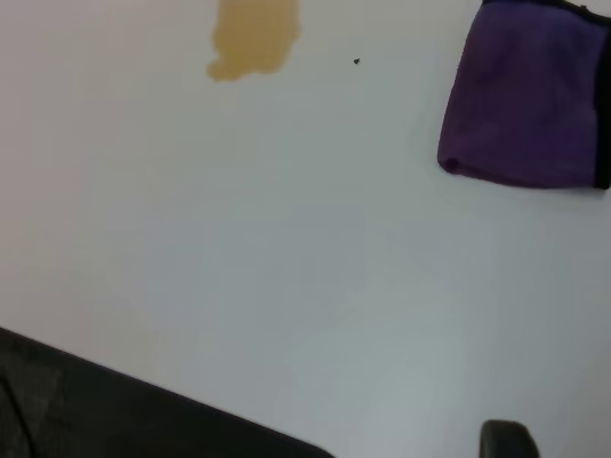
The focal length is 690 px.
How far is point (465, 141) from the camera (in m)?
0.432
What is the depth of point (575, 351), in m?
0.413
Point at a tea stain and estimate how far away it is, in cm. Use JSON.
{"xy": [257, 31], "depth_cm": 48.6}
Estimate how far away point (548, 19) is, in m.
0.448
